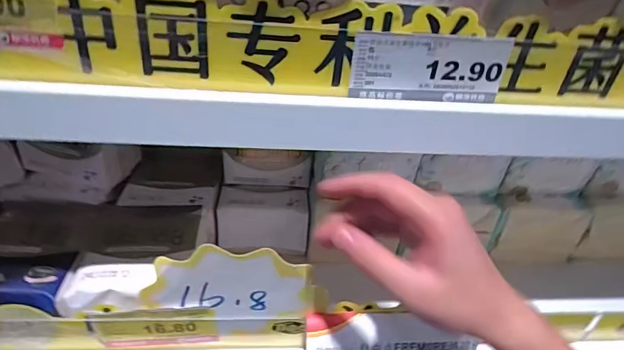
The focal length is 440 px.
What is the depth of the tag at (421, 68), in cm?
24.6
